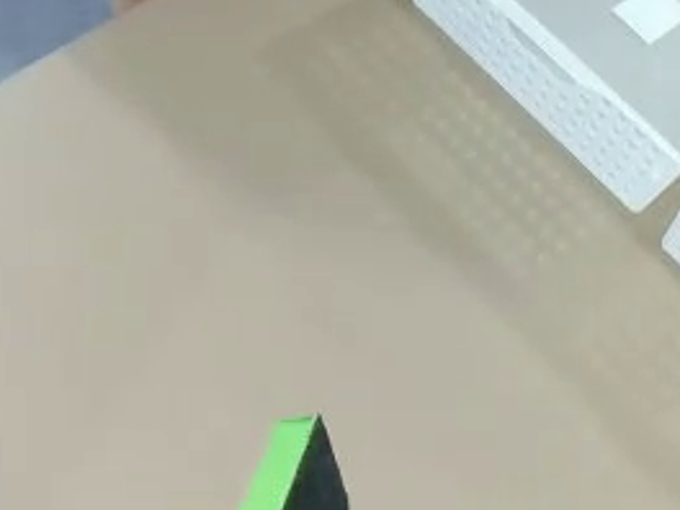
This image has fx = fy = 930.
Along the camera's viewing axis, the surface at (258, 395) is 44.6 cm out.
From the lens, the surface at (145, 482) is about 42.2 cm away.
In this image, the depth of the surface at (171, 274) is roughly 46.8 cm.
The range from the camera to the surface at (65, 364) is 44.1 cm.
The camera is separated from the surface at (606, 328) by 47.9 cm.
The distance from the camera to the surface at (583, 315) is 48.1 cm.
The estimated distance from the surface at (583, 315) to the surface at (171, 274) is 21.4 cm.
